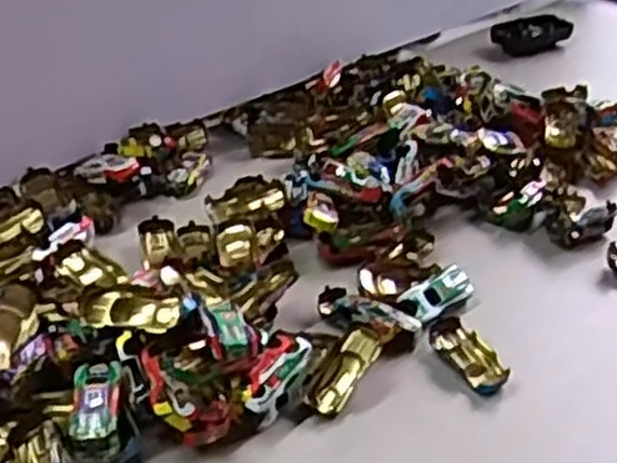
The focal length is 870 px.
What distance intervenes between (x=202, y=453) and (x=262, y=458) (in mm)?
37

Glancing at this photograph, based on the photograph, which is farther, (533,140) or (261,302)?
(533,140)

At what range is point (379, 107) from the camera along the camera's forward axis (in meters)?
0.832

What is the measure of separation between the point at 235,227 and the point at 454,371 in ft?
0.645

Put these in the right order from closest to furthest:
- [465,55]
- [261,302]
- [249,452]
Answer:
[249,452] < [261,302] < [465,55]

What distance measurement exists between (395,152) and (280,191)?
0.388 ft

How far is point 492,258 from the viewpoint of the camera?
66.9cm

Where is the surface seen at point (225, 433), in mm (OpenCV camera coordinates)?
(-48, 118, 506)

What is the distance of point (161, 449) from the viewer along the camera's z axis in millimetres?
512

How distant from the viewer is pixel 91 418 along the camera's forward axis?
1.609 feet

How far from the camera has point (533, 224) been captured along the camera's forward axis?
0.714 m

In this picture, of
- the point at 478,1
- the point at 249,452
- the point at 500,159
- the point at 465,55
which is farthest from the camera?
the point at 478,1

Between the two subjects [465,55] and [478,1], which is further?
[478,1]

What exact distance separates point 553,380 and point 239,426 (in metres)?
0.214

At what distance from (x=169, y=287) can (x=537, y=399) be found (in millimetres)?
264

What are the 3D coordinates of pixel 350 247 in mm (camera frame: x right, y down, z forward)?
(33, 13, 670)

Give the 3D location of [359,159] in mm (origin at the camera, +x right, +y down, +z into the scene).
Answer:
(43, -61, 728)

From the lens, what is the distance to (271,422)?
1.726 feet

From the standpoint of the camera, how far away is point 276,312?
0.592 metres

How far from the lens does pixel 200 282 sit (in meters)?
0.628

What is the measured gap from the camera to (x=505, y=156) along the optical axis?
73.1 cm

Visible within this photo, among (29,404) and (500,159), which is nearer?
(29,404)

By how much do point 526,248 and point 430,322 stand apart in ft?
0.466
